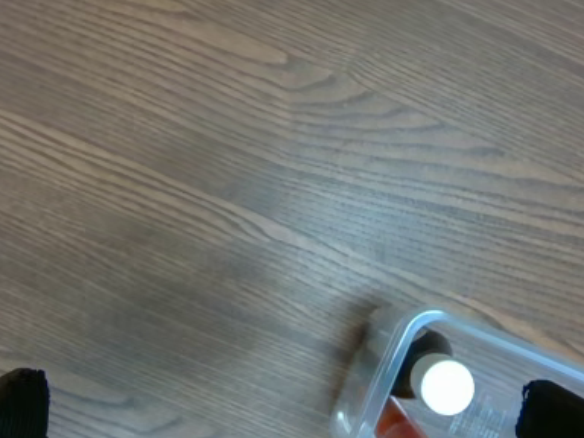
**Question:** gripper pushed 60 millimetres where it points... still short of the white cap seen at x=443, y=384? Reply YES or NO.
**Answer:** YES.

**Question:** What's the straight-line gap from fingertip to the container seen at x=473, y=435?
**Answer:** Around 34.8 centimetres to the container seen at x=473, y=435.

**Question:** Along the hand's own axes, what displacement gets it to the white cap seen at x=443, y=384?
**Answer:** Shift 8.7 centimetres to the right, 12.1 centimetres down and 12.8 centimetres forward.

